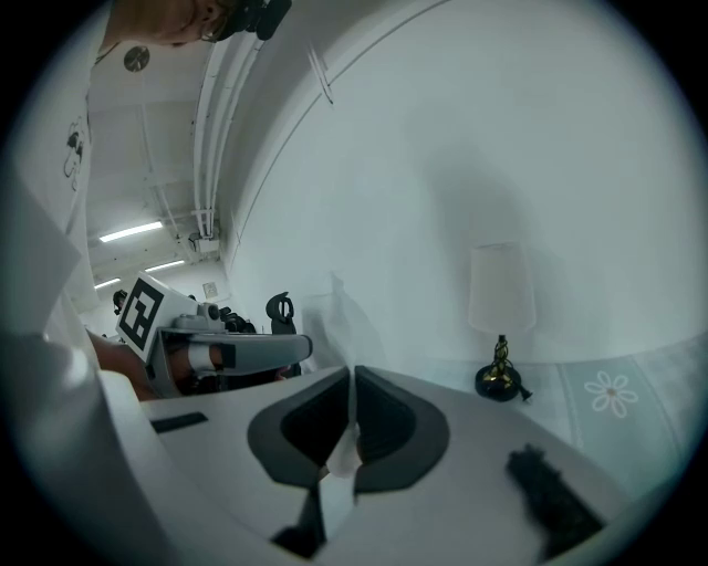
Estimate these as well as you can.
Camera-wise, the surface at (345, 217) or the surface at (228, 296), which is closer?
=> The surface at (345, 217).
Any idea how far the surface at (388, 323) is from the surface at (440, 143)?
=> ~68.4 centimeters.
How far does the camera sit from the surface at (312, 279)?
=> ~101.2 centimeters.
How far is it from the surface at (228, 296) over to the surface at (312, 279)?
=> ~479.5 centimeters.
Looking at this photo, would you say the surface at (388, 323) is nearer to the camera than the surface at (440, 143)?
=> No.
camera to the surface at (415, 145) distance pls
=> ~44.1 centimeters.
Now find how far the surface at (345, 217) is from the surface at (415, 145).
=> ~39.7 centimeters.
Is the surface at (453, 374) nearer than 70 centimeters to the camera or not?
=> Yes.
